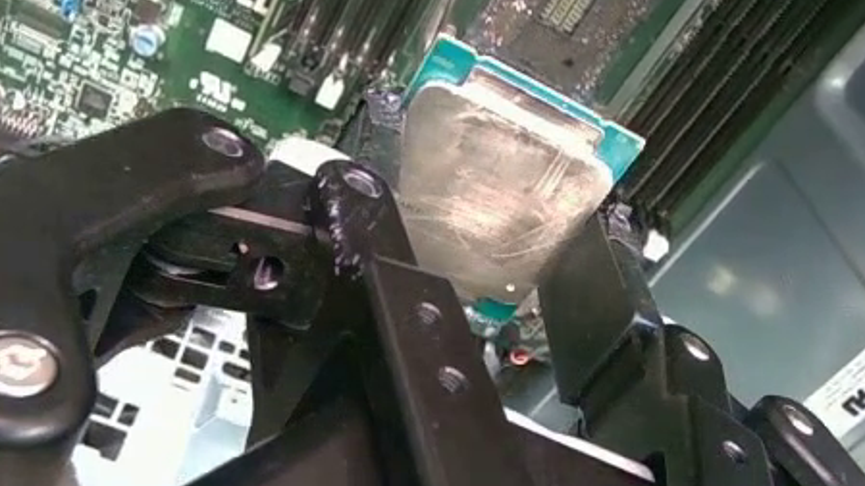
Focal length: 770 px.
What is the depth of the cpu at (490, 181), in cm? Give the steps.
True span ≈ 3.9 cm
Edges: (401, 130), (573, 228)
Span in pixels = √((573 - 401)² + (228 - 130)²) = 198 px
Distance = focal length × true span / span in pixels = 770 × 3.9 / 198 = 15.2 cm
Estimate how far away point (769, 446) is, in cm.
10.8
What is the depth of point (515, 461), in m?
0.07
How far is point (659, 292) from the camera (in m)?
0.30
